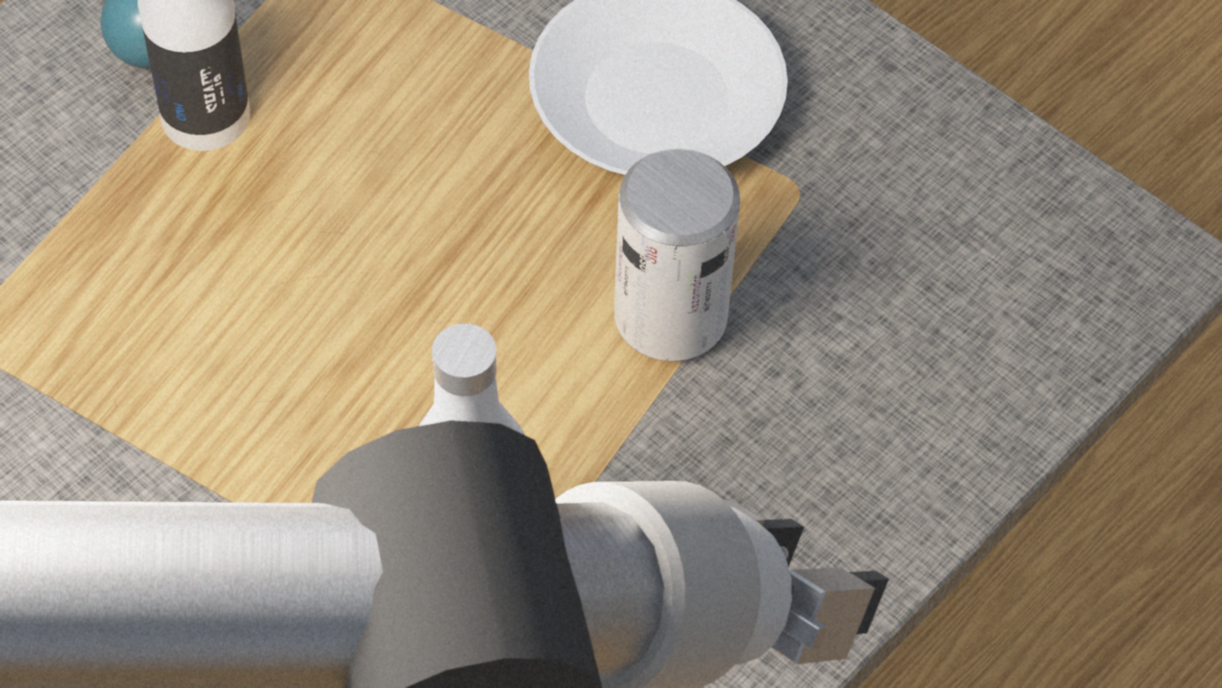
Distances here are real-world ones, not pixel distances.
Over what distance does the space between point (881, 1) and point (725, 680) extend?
1.343m

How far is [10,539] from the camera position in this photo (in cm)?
77.7

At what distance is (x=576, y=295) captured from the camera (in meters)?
1.497

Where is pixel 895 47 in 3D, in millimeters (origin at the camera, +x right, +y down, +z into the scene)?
(179, -187, 1608)

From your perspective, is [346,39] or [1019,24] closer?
[346,39]

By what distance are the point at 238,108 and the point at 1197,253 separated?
58.1cm

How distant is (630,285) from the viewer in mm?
1424

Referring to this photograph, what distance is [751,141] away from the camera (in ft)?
5.033

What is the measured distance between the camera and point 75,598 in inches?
30.40

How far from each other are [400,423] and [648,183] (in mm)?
200

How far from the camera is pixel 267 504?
0.813 metres

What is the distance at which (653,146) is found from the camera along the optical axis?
155.4 centimetres

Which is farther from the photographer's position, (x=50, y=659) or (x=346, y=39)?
(x=346, y=39)

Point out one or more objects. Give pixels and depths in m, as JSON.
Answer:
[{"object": "can", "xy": [675, 253], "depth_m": 1.379}]

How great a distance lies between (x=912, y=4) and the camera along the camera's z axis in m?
2.578

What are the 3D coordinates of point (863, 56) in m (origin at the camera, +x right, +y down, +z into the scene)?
(0.159, -0.181, 1.604)

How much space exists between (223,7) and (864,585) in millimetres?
680

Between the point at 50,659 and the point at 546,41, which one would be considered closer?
the point at 50,659
